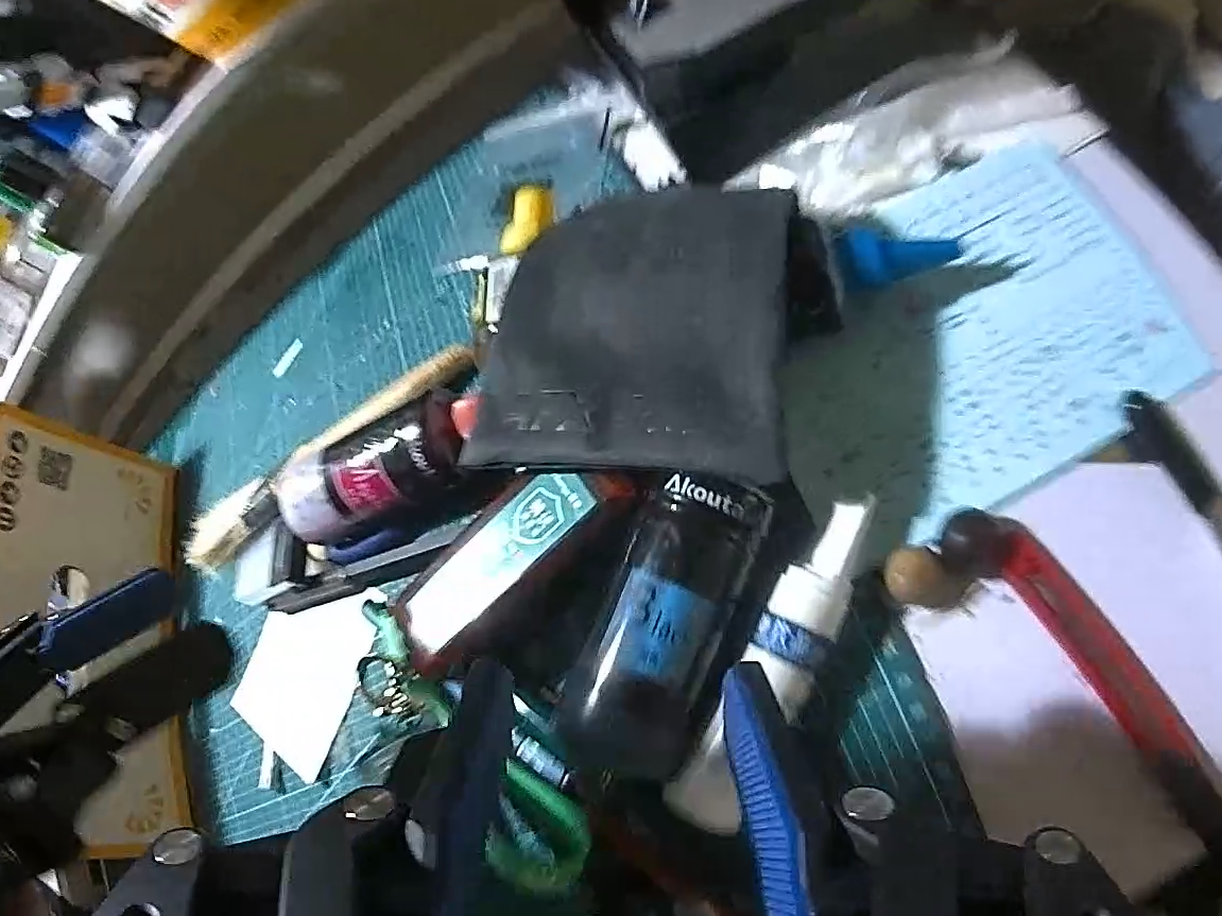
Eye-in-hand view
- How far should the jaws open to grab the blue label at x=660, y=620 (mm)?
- I'd say 25 mm.
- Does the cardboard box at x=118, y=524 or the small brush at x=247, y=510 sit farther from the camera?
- Looks like the cardboard box.
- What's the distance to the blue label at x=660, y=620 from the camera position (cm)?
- I'd say 17.3 cm.
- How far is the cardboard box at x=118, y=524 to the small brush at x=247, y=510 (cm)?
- ~15.2 cm
